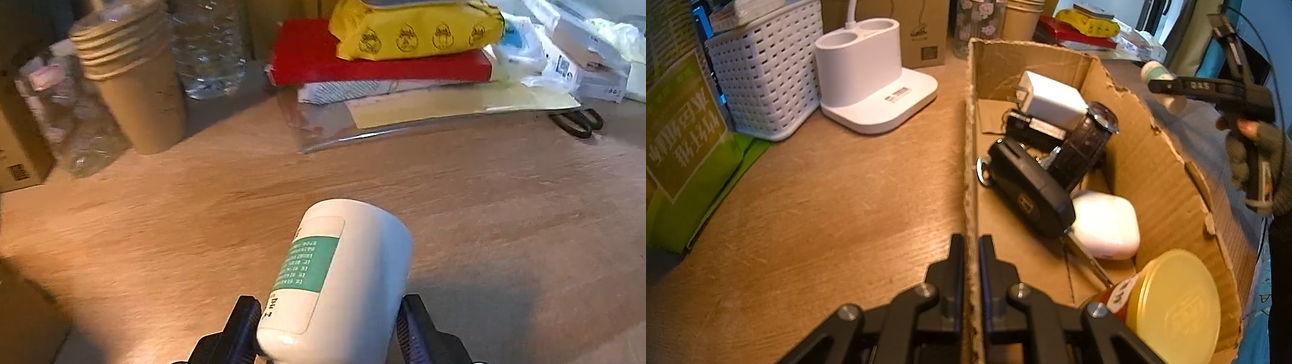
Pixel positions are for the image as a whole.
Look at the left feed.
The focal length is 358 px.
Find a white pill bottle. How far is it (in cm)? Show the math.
Position in the image: (336, 294)
Edges: (266, 303), (392, 338)
Apparent size = √((392 - 266)² + (338 - 303)²) = 131 px
Real size ≈ 3.9 cm
Depth = focal length · real size / apparent size = 358 · 3.9 / 131 = 10.7 cm
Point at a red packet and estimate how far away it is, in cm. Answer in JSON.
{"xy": [380, 66], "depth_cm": 25.7}
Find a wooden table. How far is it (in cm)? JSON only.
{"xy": [536, 248], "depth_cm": 17.9}
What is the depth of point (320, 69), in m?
0.259
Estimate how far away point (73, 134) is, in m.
0.220
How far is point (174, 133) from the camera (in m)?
0.261
